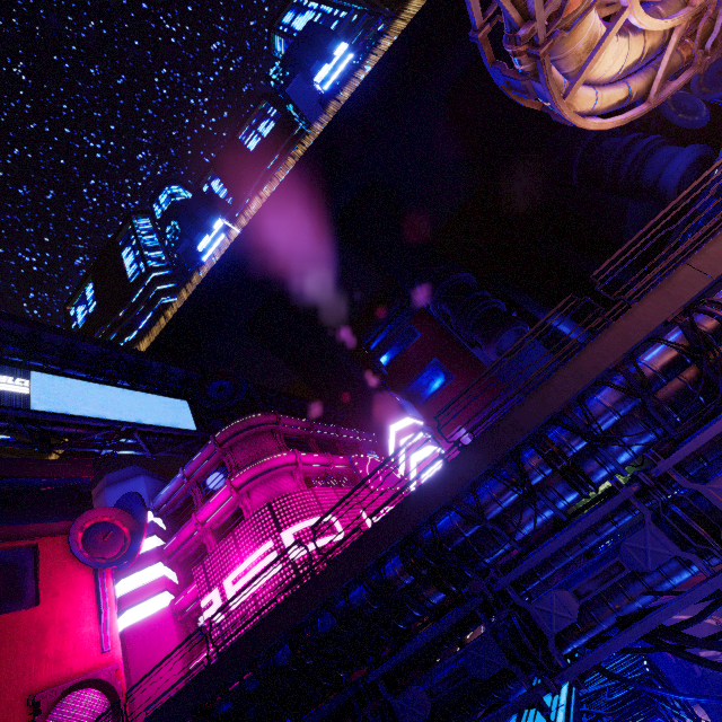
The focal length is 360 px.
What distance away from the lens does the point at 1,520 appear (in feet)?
69.8

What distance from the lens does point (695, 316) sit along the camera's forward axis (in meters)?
8.60

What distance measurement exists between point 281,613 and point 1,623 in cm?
1787

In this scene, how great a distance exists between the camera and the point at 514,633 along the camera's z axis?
9750 mm

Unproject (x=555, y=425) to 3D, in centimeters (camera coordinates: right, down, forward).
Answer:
(518, 173, 960)

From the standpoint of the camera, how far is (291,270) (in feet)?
206

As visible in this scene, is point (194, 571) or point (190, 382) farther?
point (190, 382)

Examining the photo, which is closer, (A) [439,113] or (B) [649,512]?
(B) [649,512]

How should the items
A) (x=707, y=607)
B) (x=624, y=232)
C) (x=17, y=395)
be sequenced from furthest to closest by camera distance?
(x=624, y=232)
(x=17, y=395)
(x=707, y=607)

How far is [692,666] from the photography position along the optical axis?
3444 centimetres

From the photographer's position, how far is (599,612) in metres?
8.98

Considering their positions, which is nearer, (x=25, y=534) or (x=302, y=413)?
(x=25, y=534)

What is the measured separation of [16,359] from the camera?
89.7 ft

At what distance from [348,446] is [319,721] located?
32.9 meters

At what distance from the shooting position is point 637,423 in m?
9.37

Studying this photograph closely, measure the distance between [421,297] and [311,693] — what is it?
48211 millimetres

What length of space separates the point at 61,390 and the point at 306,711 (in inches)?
1096

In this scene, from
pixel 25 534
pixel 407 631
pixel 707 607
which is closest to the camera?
pixel 707 607

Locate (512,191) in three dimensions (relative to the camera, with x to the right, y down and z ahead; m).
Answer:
(26.73, -29.91, 63.59)

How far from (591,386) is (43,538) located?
2969cm

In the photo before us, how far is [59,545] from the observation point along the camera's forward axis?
22062mm

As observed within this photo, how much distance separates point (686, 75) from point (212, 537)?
3815 cm

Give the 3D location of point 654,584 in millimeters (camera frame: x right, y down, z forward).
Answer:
(7040, 5365, 8648)
